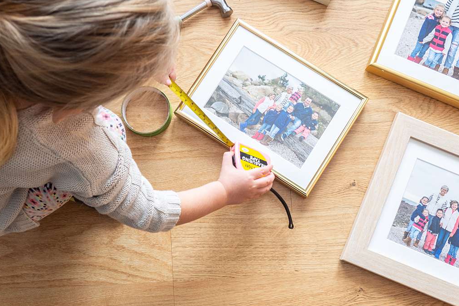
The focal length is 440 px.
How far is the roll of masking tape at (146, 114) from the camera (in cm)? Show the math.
Edges: (120, 112), (172, 112)
Actual span: about 11.9 cm
Span in pixels = 172 - 120 = 52 px
Distance from the camera = focal length * actual span / span in pixels = 440 * 11.9 / 52 = 100.7 cm
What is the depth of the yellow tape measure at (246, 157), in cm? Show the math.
Edges: (171, 80), (293, 224)
Actual span: about 41.0 cm
Span in pixels = sqrt((293 - 171)^2 + (224 - 80)^2) = 189 px
Distance from the camera = focal length * actual span / span in pixels = 440 * 41.0 / 189 = 95.4 cm
